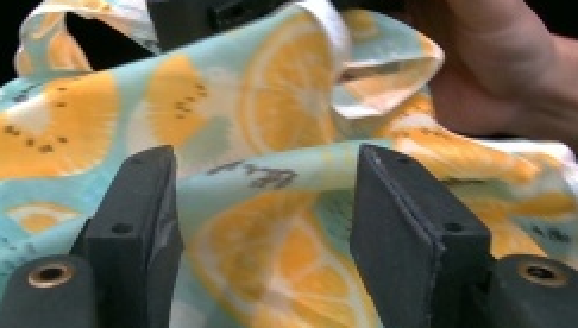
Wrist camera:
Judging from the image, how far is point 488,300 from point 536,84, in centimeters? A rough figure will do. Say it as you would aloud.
Twenty-one centimetres.
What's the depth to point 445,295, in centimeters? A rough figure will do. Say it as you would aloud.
Eight centimetres.
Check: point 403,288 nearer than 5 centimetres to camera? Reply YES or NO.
NO.
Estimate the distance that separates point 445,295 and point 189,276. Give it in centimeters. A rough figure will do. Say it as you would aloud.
Six centimetres.
